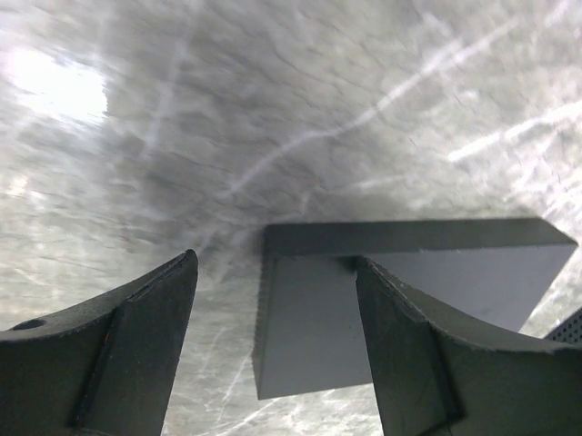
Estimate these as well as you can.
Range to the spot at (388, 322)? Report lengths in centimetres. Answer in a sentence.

From the lens, the spot at (388, 322) is about 10.3 centimetres away.

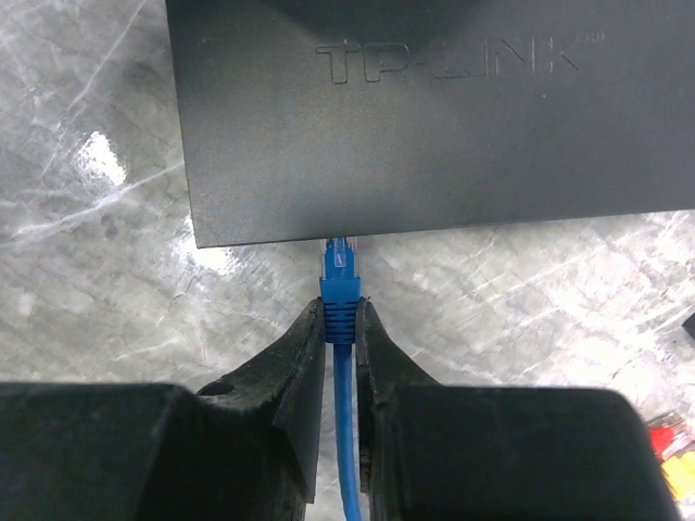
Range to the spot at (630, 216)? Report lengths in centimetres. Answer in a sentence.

From the lens, the spot at (630, 216) is about 16.1 centimetres away.

